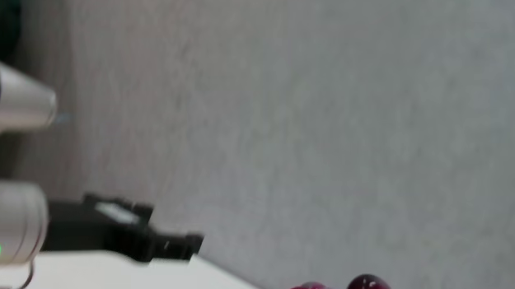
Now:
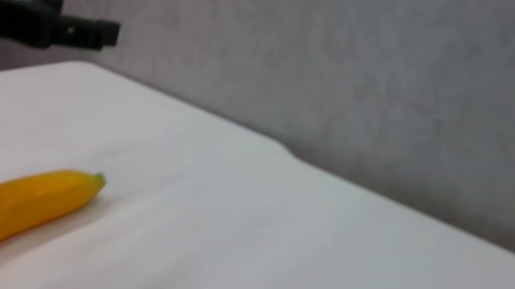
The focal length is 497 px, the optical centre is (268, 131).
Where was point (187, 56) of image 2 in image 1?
[242, 236]
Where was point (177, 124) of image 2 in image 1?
out of view
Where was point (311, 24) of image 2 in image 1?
[362, 220]
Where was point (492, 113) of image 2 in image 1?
out of view
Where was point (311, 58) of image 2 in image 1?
[362, 252]
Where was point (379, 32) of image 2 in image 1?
[429, 236]
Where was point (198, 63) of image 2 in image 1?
[252, 244]
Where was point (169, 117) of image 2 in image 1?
out of view
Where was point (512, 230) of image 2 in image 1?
out of view
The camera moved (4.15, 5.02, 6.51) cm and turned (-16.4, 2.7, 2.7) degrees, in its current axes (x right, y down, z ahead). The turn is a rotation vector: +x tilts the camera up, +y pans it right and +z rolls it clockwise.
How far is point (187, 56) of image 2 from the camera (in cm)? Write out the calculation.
Match in image 1: (242, 236)
Lens distortion: small
Corrected for the turn = (242, 236) rotated by (16.4, -2.7, -2.7) degrees = (221, 94)
Parallax in y = 94 - 56 = 38 px
Pixels from centre = 94 - 131 = -37 px
Depth = (focal length * move down - pixels from centre * move ahead) / parallax = (497 * 5.02 - (-37) * 6.51) / 38 = (2494.94 - (-240.87)) / 38 = 2735.81 / 38 = 72.0 cm
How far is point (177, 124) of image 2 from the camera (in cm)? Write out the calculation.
Match in image 1: out of view, so can't triangulate
Estimated depth: about 66.0 cm
